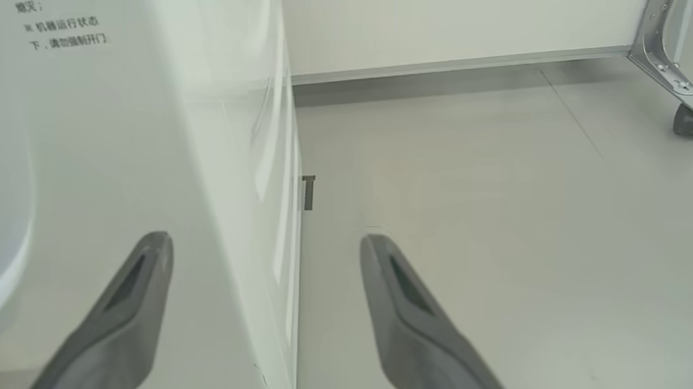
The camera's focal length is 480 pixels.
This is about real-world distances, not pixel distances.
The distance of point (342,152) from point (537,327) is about 36.8 centimetres.
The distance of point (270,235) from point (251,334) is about 9.4 centimetres.
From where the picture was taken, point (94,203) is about 19.5 centimetres away.
